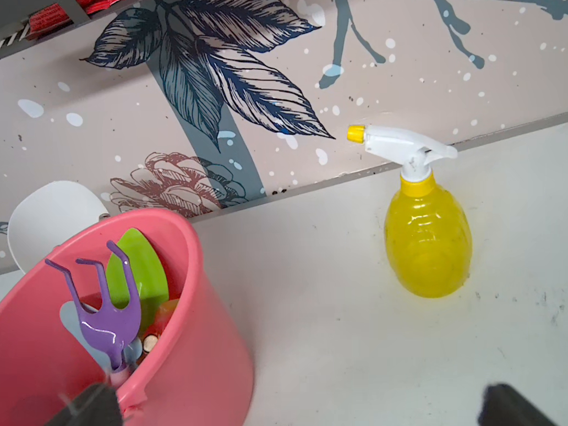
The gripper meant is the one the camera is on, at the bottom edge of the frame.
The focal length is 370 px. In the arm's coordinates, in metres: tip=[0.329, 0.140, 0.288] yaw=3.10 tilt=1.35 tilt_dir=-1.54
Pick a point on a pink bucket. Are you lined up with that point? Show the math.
Pink bucket: at (205, 378)
Where the gripper would land, going straight down: below the image
Gap right in the image ≈ -0.138 m
Gap up in the image ≈ 0.101 m
Image right, in the arm's axes = (cos(yaw), sin(yaw)) = (cos(3.10), sin(3.10)) = (-0.999, 0.042)
Image up, in the arm's axes = (-sin(yaw), cos(yaw)) = (-0.042, -0.999)
Move = gap right × image right + gap up × image up = -0.138 × (-0.999, 0.042) + 0.101 × (-0.042, -0.999) = (0.134, -0.107) m
Target = tip + move = (0.329, 0.140) + (0.134, -0.107) = (0.463, 0.033) m
Length of the move = √(0.134² + (-0.107)²) = 0.171 m
Lined up (within 0.02 m)? 0.171 ≥ 0.02, so no
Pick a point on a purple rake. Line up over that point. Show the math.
Purple rake: at (104, 327)
Where the gripper would land, going straight down: below the image
Gap right in the image ≈ -0.244 m
Gap up in the image ≈ 0.151 m
Image right, in the arm's axes = (cos(yaw), sin(yaw)) = (cos(3.10), sin(3.10)) = (-0.999, 0.042)
Image up, in the arm's axes = (-sin(yaw), cos(yaw)) = (-0.042, -0.999)
Move = gap right × image right + gap up × image up = -0.244 × (-0.999, 0.042) + 0.151 × (-0.042, -0.999) = (0.237, -0.161) m
Target = tip + move = (0.329, 0.140) + (0.237, -0.161) = (0.566, -0.021) m
Length of the move = √(0.237² + (-0.161)²) = 0.287 m
Already lined up (within 0.02 m)? 0.287 ≥ 0.02, so no
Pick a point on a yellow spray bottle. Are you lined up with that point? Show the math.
Yellow spray bottle: at (428, 247)
Where the gripper would land, going straight down: below the image
Gap right in the image ≈ 0.066 m
Gap up in the image ≈ 0.204 m
Image right, in the arm's axes = (cos(yaw), sin(yaw)) = (cos(3.10), sin(3.10)) = (-0.999, 0.042)
Image up, in the arm's axes = (-sin(yaw), cos(yaw)) = (-0.042, -0.999)
Move = gap right × image right + gap up × image up = 0.066 × (-0.999, 0.042) + 0.204 × (-0.042, -0.999) = (-0.075, -0.201) m
Target = tip + move = (0.329, 0.140) + (-0.075, -0.201) = (0.254, -0.061) m
Length of the move = √((-0.075)² + (-0.201)²) = 0.215 m
Lined up (within 0.02 m)? 0.215 ≥ 0.02, so no
